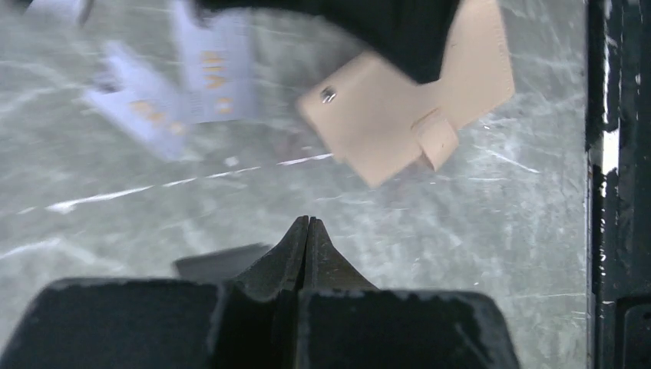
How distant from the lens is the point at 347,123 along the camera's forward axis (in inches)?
6.92

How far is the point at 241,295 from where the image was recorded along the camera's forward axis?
40 millimetres

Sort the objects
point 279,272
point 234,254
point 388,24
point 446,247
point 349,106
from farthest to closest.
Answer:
point 234,254 → point 446,247 → point 349,106 → point 388,24 → point 279,272

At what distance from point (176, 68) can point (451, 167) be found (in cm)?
21.6

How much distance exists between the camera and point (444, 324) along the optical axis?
31mm

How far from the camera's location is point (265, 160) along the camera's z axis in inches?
10.14

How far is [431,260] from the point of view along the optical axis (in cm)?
26.5

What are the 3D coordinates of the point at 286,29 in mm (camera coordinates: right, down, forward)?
(-26, -109, 230)

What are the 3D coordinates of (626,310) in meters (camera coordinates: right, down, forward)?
(0.233, 0.095, 0.254)

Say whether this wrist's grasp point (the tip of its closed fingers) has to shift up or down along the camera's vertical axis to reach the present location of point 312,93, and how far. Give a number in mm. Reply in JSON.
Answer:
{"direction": "up", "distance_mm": 64}

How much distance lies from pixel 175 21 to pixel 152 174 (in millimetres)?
119

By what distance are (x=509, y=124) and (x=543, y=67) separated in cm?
4.1

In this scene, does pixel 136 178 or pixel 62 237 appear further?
pixel 62 237

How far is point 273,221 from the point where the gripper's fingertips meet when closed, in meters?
0.13

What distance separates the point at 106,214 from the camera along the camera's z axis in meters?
0.29

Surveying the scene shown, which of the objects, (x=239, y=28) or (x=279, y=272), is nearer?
(x=279, y=272)

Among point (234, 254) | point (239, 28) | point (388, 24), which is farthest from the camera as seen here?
point (234, 254)

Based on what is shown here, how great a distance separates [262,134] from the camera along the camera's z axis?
0.25 metres

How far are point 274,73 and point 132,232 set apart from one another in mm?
187

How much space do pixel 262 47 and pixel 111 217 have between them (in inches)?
7.74

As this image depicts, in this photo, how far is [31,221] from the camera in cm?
29.7

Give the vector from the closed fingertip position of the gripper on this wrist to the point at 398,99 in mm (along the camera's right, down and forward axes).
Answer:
(45, -63, 25)

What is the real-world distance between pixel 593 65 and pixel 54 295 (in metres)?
0.29

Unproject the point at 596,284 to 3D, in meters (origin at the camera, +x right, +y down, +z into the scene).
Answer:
(0.211, 0.076, 0.255)

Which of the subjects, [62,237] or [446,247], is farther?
[62,237]

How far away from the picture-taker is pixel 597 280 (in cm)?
25.4

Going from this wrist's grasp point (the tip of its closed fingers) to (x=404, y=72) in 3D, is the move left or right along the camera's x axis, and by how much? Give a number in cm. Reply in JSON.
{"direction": "right", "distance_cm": 4.4}
